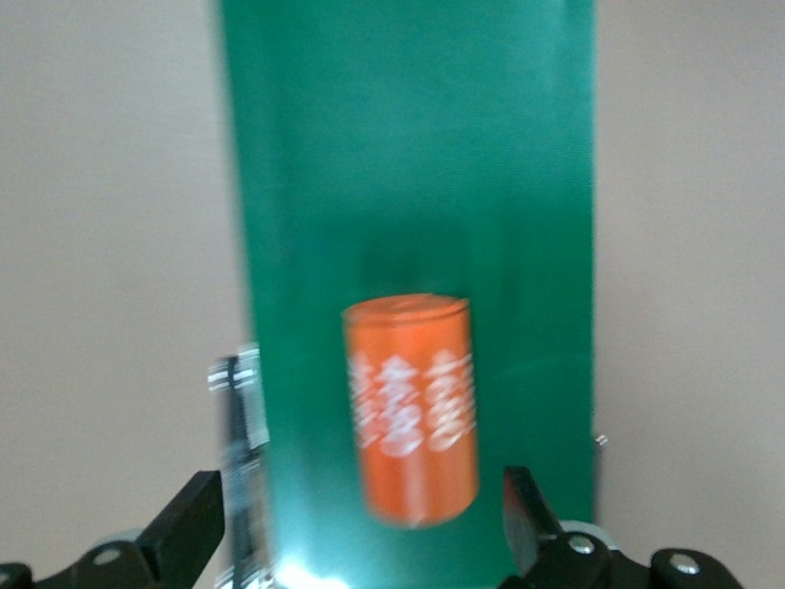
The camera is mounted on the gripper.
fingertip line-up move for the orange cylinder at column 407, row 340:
1.5 centimeters right; 4.5 centimeters up
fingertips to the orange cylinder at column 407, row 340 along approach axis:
2.0 centimeters
